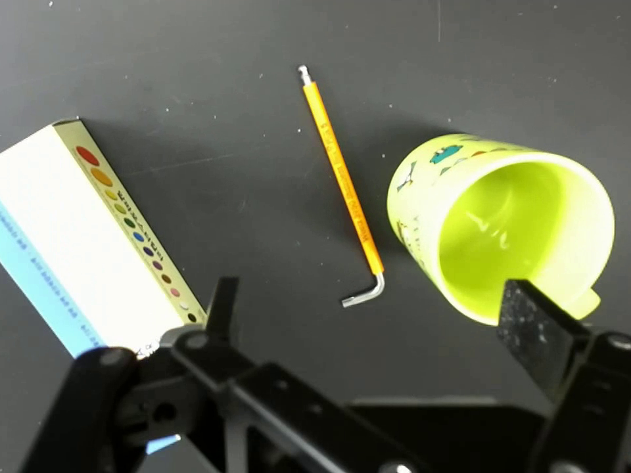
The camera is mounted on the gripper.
From the camera's viewpoint, is the white-topped box at column 83, row 243 closer in than the lime-green mug at column 491, row 223?
Yes
Guess how far the spot at column 560, row 205 is from the lens. I need it in mm. Roughly is fine. Leave out the unit.
259
Which of the two, the spot at column 420, row 169 or the spot at column 270, row 299, is further from the camera?
spot at column 270, row 299
camera to the spot at column 42, row 148 longer than camera to the orange-sleeved hex key at column 343, row 177?
No
Does the spot at column 200, row 315 lie beyond 150 mm of the camera?
Yes
The spot at column 330, row 266 is how far from the camera? I need it in mm. Roughly is fine. Leave out the unit.
333
Where along the depth axis is the spot at column 378, row 245, counting from the camera? I need it in mm. Roughly is fine. Leave out the unit.
332
